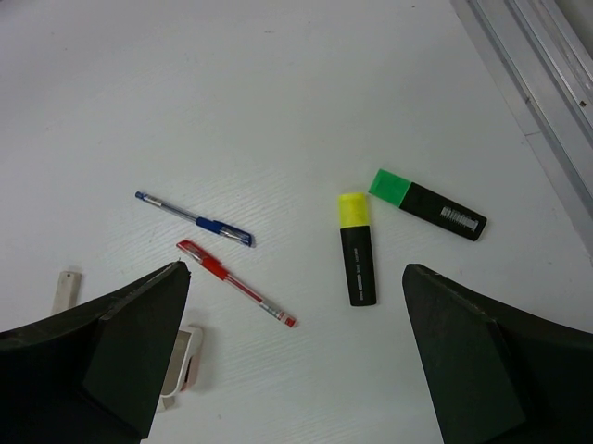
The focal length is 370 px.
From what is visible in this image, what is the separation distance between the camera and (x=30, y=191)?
17.59 inches

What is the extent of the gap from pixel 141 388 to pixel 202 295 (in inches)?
10.85

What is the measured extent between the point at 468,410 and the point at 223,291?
0.303 m

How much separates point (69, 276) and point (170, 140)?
0.628 feet

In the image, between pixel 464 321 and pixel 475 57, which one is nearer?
pixel 464 321

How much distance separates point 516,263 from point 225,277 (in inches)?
10.56

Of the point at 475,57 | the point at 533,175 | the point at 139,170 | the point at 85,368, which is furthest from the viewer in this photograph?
the point at 139,170

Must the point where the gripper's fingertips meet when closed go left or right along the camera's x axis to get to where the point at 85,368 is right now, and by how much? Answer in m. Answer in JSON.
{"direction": "left", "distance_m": 0.046}

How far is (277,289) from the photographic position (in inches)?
14.16

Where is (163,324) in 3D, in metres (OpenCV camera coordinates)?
(-0.044, 0.036, 0.124)

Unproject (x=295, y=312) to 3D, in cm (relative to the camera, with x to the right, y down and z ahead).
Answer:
(0.2, 8.9, 35.3)

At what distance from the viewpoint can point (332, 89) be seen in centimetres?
37.3

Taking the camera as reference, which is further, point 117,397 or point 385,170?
point 385,170

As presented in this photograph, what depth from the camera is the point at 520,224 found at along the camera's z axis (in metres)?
0.317

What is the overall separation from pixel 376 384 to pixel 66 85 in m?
0.498

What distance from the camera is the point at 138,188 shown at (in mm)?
411

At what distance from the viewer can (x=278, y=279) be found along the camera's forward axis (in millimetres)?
361

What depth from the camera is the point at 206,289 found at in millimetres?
377

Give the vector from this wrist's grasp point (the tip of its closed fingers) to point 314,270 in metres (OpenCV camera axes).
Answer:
(0.020, 0.028, 0.205)

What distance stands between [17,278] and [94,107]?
227 millimetres

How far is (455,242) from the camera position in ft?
1.073

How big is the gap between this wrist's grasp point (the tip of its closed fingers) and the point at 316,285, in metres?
0.208

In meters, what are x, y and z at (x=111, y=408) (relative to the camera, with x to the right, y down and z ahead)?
(-0.045, 0.047, 0.090)

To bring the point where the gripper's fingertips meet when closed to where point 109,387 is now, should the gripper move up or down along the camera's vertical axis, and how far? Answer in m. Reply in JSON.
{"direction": "down", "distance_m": 0.021}

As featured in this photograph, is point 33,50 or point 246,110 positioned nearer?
point 246,110

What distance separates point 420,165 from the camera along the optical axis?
343 mm

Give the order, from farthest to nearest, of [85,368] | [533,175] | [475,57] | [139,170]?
[139,170] → [475,57] → [533,175] → [85,368]
